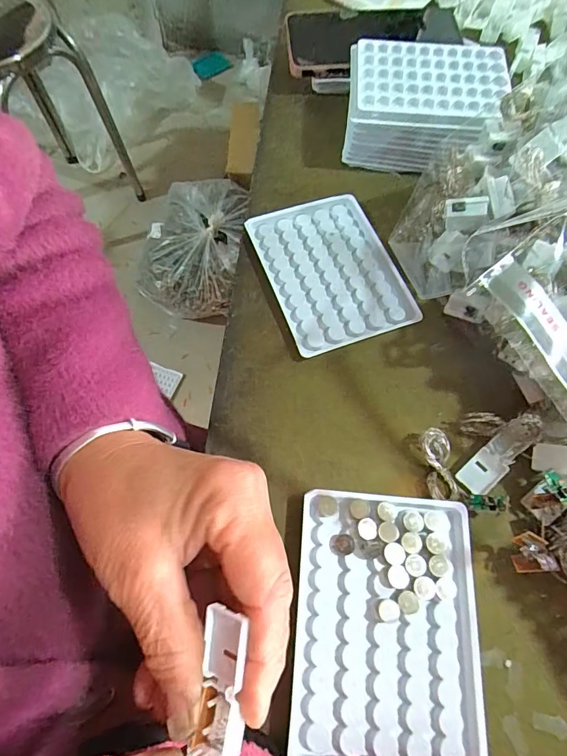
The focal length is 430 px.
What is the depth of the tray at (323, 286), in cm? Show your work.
Opposite edges: (301, 204), (362, 340)
True span ≈ 11.2 cm
Apparent span = √((362 − 301)² + (340 − 204)²) = 149 px
Depth = focal length × true span ÷ apparent span = 430 × 11.2 ÷ 149 = 32.3 cm
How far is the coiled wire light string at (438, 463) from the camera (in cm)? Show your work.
Opposite edges: (433, 427), (449, 500)
True span ≈ 4.6 cm
Apparent span = √((449 − 433)² + (500 − 427)²) = 75 px
Depth = focal length × true span ÷ apparent span = 430 × 4.6 ÷ 75 = 26.4 cm
